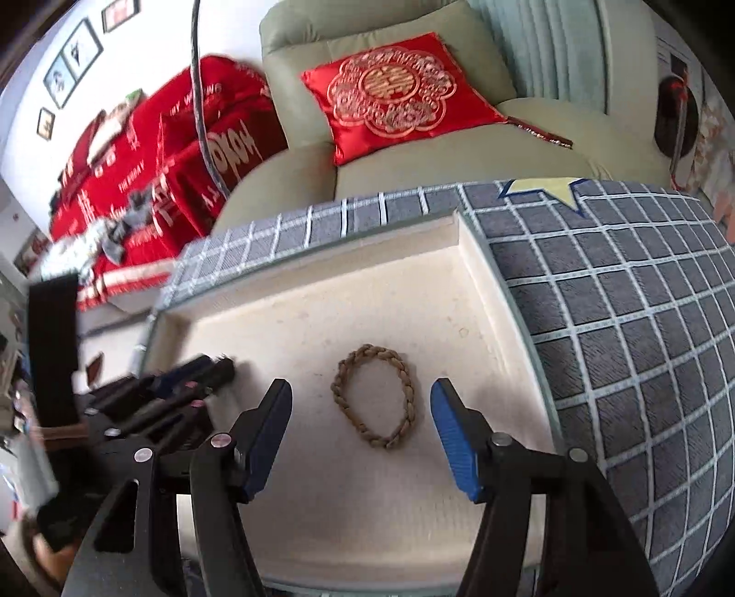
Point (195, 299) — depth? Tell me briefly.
Depth: 0.228 m.
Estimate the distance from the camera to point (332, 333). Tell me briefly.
I'd say 0.193 m.
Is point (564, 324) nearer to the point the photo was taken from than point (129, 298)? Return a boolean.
True
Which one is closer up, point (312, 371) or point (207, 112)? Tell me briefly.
That would be point (312, 371).
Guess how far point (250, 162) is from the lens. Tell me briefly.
About 0.847 m from the camera.
